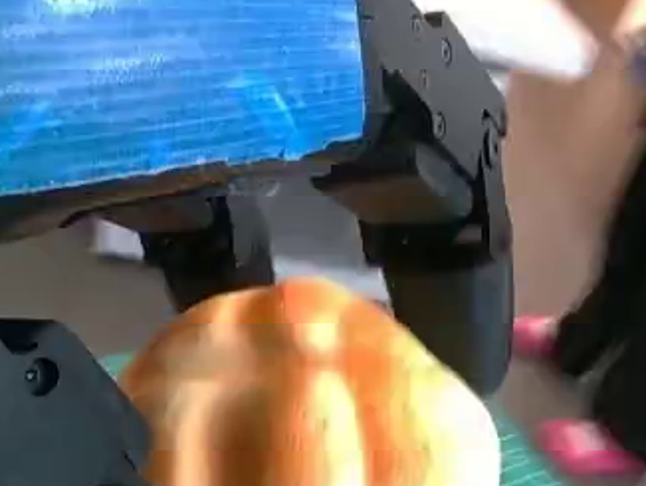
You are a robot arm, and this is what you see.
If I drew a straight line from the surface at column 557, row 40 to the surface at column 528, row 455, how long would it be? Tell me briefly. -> The distance is about 0.80 m.
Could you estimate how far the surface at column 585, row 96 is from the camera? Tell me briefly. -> That's 3.23 m.
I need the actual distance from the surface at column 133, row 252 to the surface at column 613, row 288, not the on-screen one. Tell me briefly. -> Close to 1.01 m.
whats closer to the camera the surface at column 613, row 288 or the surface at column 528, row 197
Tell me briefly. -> It's the surface at column 613, row 288.
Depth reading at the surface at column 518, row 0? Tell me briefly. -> Its depth is about 1.23 m.
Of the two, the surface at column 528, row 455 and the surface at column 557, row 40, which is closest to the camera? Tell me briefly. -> Pretty sure it's the surface at column 528, row 455.
